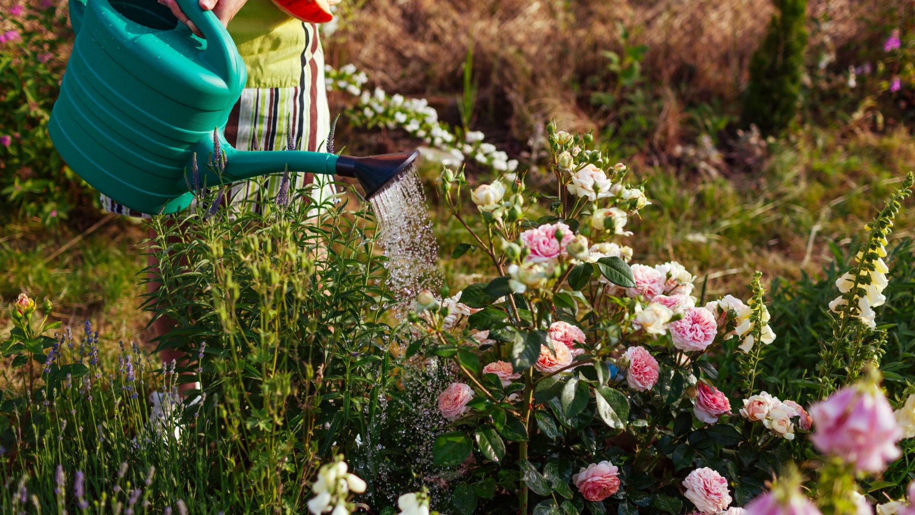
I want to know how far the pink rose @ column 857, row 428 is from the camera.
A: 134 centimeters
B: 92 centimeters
B
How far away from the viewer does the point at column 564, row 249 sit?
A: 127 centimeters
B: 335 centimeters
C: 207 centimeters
A
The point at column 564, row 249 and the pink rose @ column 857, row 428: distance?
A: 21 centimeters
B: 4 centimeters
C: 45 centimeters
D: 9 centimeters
C
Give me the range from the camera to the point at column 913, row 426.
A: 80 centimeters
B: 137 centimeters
B
